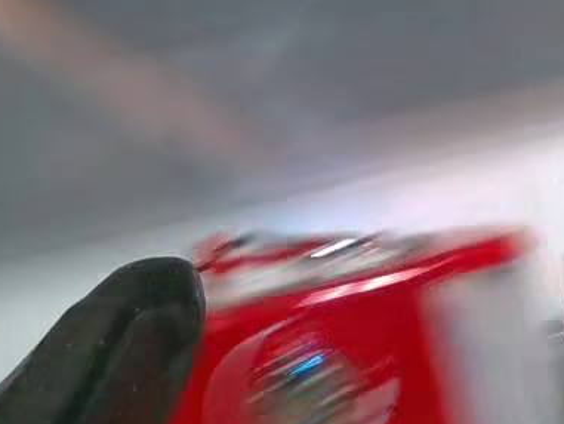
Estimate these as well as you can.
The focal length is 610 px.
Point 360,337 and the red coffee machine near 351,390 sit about 2.5 centimetres from each other.
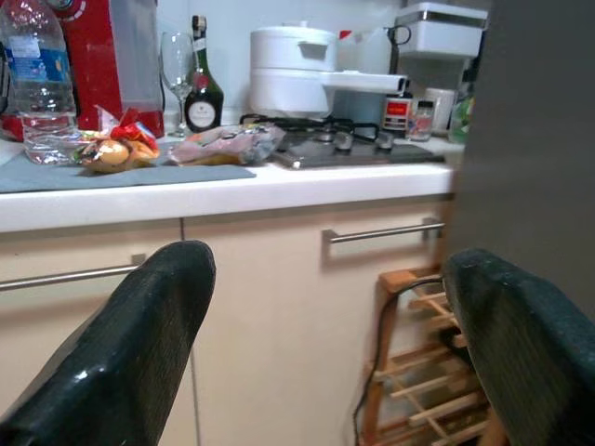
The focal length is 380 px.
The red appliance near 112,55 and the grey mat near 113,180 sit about 25.5 centimetres from each other.
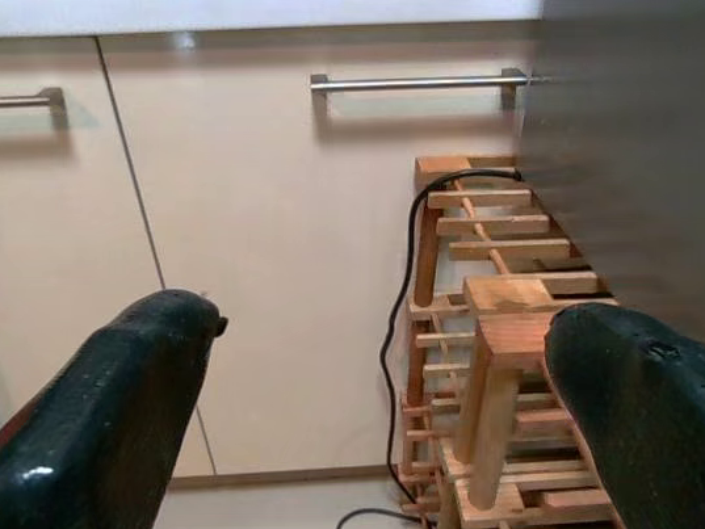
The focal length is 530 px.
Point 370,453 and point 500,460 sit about 53.4 centimetres from each other.
